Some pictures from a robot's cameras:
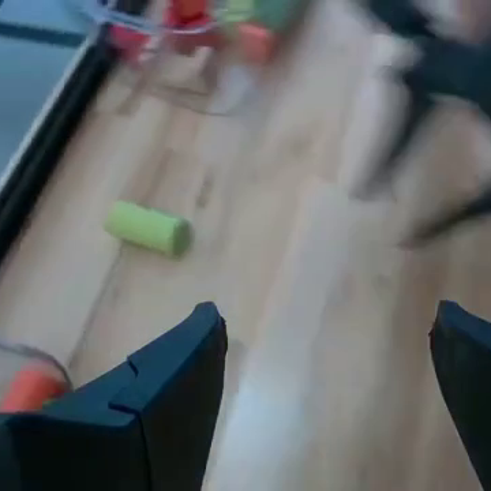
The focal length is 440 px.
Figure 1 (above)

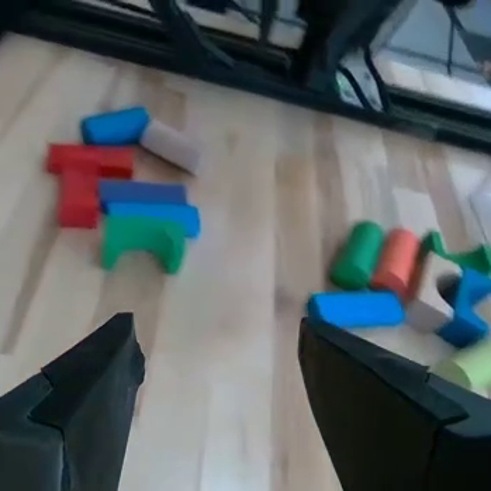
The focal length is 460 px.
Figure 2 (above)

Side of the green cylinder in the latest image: right.
